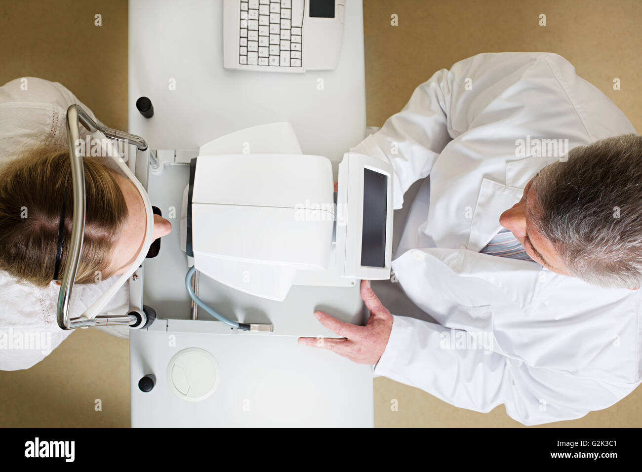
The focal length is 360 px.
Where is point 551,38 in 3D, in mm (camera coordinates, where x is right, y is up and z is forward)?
(1037, 886, 1638)

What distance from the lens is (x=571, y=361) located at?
0.84 m

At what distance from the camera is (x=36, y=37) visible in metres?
1.51

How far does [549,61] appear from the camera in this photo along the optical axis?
823mm

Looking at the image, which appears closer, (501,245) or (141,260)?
(141,260)

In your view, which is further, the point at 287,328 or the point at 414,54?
the point at 414,54

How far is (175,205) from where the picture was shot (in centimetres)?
84

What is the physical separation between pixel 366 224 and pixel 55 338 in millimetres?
857

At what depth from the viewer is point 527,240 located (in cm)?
75

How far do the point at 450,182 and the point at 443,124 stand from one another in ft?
0.64

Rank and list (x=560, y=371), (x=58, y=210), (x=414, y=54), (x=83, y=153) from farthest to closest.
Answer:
(x=414, y=54)
(x=560, y=371)
(x=83, y=153)
(x=58, y=210)

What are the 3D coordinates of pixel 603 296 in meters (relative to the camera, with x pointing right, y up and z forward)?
(0.62, -0.13, 0.80)

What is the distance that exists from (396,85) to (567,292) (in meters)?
1.14

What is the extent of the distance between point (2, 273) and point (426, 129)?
1.04m

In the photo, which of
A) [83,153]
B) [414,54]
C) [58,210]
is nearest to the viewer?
[58,210]

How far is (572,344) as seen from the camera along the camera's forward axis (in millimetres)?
845

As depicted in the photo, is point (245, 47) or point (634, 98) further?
point (634, 98)

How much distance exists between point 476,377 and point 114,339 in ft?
4.42

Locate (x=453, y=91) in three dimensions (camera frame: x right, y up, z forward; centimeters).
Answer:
(34, 38, 95)

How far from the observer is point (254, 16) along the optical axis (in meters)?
0.88

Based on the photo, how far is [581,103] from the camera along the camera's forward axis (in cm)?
79

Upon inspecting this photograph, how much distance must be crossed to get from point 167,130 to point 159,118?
0.04 metres

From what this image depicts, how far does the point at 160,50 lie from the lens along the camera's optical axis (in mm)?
913
